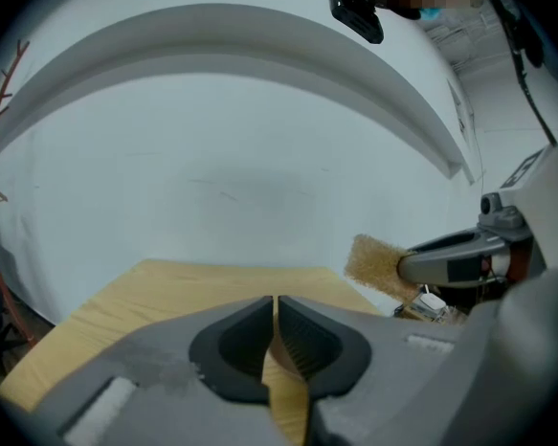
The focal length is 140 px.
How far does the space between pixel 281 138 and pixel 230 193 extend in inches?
8.11

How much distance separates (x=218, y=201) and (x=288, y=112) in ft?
1.036

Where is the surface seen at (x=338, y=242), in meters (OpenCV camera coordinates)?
(0.196, 0.065, 0.459)

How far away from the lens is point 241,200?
36.8cm

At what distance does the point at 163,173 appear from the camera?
0.978ft

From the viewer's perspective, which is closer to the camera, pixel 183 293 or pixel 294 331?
pixel 294 331

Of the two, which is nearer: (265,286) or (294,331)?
(294,331)

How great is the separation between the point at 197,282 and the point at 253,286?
0.130m

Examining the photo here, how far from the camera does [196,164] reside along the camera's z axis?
0.319 metres

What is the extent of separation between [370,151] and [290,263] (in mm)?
468

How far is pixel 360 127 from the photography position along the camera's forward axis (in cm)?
40.2

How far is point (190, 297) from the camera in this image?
0.241 meters

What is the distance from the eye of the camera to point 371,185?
448 millimetres

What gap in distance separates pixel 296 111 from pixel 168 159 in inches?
14.64

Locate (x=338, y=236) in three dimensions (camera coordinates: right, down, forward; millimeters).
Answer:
(194, 46, 455)

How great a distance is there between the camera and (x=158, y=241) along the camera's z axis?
1.063 feet

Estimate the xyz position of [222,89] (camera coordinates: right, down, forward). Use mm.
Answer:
(-149, -364, 289)

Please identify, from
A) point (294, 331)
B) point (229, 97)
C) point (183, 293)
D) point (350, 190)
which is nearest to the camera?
point (294, 331)

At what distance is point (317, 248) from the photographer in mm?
445

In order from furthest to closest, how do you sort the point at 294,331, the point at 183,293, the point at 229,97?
the point at 229,97 > the point at 183,293 > the point at 294,331

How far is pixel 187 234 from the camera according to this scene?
34.5 centimetres

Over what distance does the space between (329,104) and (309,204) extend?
32.9 centimetres

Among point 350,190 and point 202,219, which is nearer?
point 202,219
